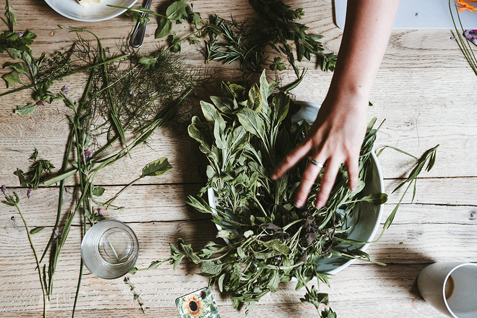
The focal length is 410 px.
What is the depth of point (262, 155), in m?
0.53
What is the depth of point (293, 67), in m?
0.59
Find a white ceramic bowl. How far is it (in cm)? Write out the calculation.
Pixel: (358, 220)
Edge pixels: (296, 101), (363, 249)
Span in the image = sqrt((363 - 296)^2 + (249 - 101)^2) = 162 px
Physical span ≈ 21.6 cm
Depth = focal length * physical span / span in the image = 410 * 21.6 / 162 = 54.7 cm
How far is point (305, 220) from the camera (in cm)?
50.2
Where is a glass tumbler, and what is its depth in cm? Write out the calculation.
Pixel: (110, 249)
Edge pixels: (99, 277), (121, 222)
Span in the image = sqrt((121 - 99)^2 + (277 - 222)^2) = 59 px
Physical span ≈ 8.6 cm
Depth = focal length * physical span / span in the image = 410 * 8.6 / 59 = 59.8 cm
